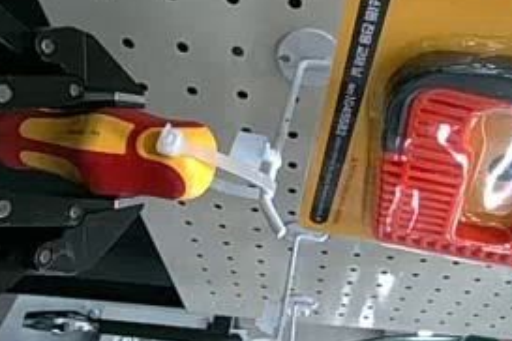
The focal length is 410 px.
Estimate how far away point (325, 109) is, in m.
0.14
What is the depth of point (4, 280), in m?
0.10
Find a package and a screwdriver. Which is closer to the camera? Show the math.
Package: pixel (417, 180), depth ≈ 14.5 cm
Screwdriver: pixel (107, 152), depth ≈ 11.9 cm
Compare the depths: 11.9 < 14.5
Answer: screwdriver
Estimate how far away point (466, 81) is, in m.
0.12
